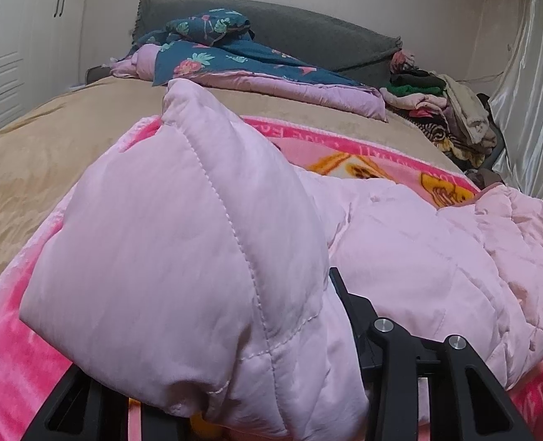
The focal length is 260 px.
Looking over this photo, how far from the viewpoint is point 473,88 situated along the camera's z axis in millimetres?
1526

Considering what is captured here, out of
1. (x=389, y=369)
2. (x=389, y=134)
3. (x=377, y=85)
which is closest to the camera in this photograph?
(x=389, y=369)

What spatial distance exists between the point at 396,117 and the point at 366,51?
2.238 feet

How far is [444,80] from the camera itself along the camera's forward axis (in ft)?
4.570

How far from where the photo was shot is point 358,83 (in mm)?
1232

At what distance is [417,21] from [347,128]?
72.98 inches

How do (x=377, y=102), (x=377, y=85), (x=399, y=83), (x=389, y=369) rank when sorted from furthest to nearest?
1. (x=377, y=85)
2. (x=399, y=83)
3. (x=377, y=102)
4. (x=389, y=369)

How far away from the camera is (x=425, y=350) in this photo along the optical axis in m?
0.066

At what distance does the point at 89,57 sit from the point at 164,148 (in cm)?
276.7

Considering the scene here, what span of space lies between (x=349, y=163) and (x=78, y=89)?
4.280ft

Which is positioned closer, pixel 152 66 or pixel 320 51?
pixel 152 66

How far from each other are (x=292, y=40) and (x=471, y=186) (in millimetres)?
1607

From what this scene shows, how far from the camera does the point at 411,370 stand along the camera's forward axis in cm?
5.4

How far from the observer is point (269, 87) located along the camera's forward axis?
1.067m

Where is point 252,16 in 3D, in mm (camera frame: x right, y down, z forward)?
(-155, -1515, 1450)

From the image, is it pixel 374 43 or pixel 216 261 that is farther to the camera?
pixel 374 43

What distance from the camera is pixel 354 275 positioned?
11.9 centimetres

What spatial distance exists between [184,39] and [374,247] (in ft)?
4.969

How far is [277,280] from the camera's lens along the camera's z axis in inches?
2.44

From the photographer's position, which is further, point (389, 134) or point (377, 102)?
point (377, 102)

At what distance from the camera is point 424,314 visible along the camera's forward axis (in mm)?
104

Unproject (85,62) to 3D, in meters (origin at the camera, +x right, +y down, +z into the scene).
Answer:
(-1.824, -1.508, 1.619)

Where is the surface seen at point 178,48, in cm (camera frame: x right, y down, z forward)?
(-49.0, -89.3, 104.8)
